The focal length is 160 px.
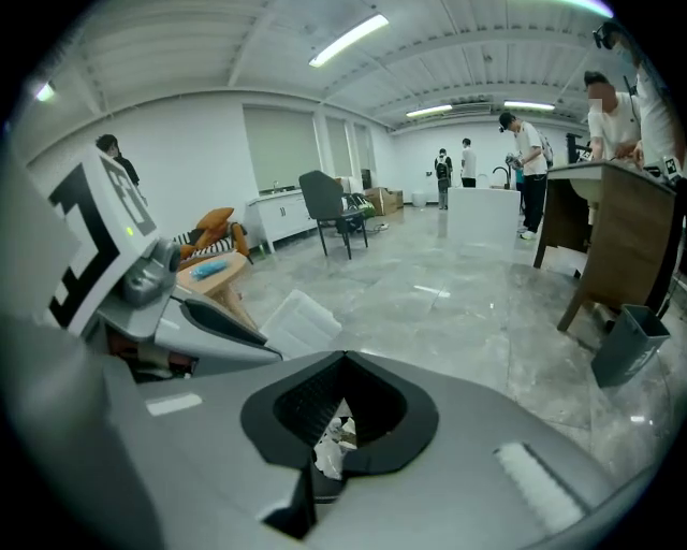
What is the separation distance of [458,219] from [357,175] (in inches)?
128.43

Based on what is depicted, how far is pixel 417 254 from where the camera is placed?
1409mm

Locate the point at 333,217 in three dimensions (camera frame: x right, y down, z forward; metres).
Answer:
(-0.112, -0.478, 1.360)

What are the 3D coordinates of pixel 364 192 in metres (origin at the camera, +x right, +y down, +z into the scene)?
(0.458, -2.018, 3.844)

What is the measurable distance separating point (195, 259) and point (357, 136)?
4682 mm

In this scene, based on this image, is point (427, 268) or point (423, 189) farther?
point (423, 189)

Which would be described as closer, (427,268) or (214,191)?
(427,268)

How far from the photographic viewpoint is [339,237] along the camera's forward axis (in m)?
2.329

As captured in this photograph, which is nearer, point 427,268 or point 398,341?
point 398,341

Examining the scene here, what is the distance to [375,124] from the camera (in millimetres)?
3788

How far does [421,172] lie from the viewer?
4297 millimetres

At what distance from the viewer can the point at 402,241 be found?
5.893ft

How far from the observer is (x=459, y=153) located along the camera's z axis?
10.863 feet

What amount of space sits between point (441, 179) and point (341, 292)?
13.686 feet

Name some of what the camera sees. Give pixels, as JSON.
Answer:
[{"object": "small crumpled white scrap", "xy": [335, 444]}]

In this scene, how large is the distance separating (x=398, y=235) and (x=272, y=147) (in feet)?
8.642

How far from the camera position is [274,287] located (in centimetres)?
125.8

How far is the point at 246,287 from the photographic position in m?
1.327
